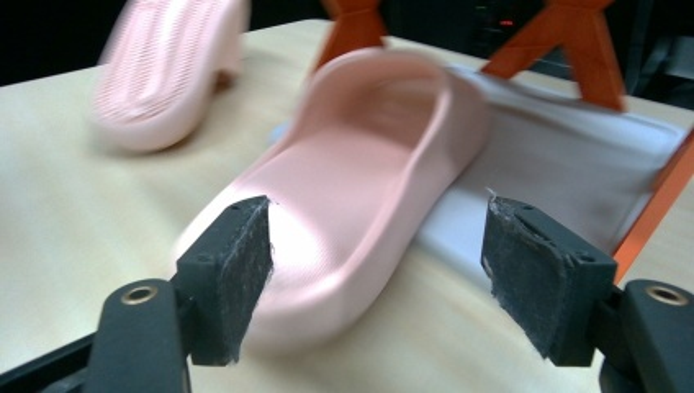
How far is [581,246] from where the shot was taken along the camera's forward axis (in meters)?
0.073

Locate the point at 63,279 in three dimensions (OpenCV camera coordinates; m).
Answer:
(-0.147, 0.043, 0.183)

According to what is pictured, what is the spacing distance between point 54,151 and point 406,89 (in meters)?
0.282

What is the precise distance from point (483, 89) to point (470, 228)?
21.6cm

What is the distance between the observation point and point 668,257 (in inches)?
7.75

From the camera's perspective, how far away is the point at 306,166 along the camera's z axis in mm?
239

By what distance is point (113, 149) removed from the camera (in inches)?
11.16

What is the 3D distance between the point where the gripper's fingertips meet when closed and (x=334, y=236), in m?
0.087

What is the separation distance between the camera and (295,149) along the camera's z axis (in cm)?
25.3

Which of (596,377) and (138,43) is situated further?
(138,43)

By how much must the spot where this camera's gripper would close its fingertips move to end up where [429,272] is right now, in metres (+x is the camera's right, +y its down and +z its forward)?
(0.035, 0.034, 0.076)

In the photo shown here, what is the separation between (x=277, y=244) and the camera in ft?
0.625

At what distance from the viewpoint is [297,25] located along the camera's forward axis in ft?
1.964

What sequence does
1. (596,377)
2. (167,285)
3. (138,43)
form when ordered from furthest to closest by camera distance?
1. (138,43)
2. (596,377)
3. (167,285)

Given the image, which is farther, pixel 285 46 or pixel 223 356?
pixel 285 46

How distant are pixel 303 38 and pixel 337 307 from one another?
478mm

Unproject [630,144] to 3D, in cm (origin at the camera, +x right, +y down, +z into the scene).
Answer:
(22.1, -4.0, 27.4)

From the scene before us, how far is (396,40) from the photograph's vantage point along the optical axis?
536 mm

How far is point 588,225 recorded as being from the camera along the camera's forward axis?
0.201 metres

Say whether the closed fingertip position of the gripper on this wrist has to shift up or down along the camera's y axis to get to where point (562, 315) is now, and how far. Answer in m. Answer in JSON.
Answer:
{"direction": "down", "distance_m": 0.017}

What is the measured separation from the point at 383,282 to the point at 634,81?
6.877 ft

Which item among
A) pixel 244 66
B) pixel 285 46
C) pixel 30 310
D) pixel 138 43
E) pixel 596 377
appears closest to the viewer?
pixel 596 377

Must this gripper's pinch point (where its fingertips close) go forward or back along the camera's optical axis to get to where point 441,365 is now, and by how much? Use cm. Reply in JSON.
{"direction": "forward", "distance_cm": 3.6}

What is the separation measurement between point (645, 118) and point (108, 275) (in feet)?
1.382

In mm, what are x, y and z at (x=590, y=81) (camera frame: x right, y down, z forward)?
(223, -105, 323)

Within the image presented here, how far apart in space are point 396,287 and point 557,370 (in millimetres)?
76
